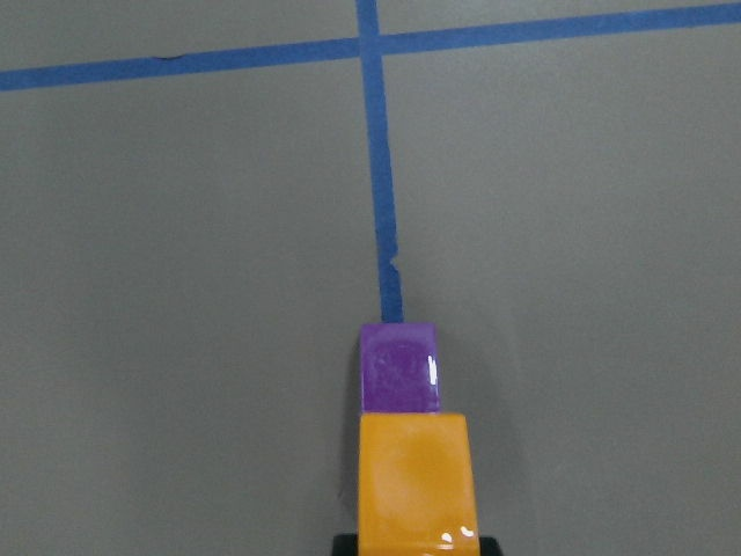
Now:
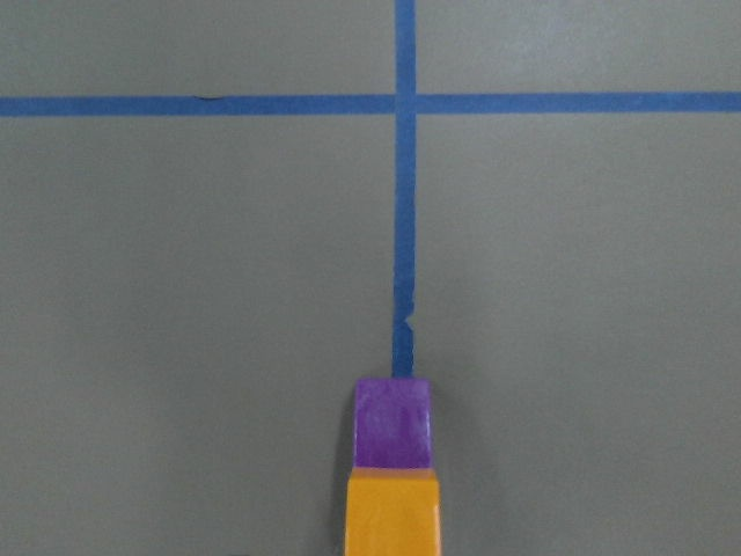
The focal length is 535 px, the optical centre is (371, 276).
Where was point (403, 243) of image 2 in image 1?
[381, 186]
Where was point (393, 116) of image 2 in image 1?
[358, 59]
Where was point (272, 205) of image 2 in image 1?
[244, 160]
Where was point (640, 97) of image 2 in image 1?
[603, 19]
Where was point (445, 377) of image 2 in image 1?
[435, 314]
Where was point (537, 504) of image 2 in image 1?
[538, 430]
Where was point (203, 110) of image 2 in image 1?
[164, 71]
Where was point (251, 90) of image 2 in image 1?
[212, 46]
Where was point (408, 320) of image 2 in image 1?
[393, 261]
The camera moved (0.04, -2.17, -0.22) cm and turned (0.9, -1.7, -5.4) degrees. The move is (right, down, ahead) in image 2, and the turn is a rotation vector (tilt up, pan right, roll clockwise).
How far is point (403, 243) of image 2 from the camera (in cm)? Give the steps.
Match in image 1: (381, 186)
Lens distortion: small
Corrected for the turn = (381, 186) rotated by (-0.9, 1.7, 5.4) degrees = (405, 197)
Parallax in y = 197 - 243 = -46 px
Pixels from centre = 197 - 276 = -79 px
Depth = (focal length * move down - pixels from centre * move ahead) / parallax = (535 * (-2.17) - (-79) * (-0.22)) / (-46) = (-1160.95 - 17.38) / (-46) = -1178.33 / (-46) = 25.6 cm
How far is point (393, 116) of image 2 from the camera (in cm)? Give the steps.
Match in image 1: (358, 59)
Lens distortion: small
Corrected for the turn = (358, 59) rotated by (-0.9, 1.7, 5.4) degrees = (394, 69)
Parallax in y = 69 - 116 = -47 px
Pixels from centre = 69 - 276 = -207 px
Depth = (focal length * move down - pixels from centre * move ahead) / parallax = (535 * (-2.17) - (-207) * (-0.22)) / (-47) = (-1160.95 - 45.54) / (-47) = -1206.49 / (-47) = 25.7 cm
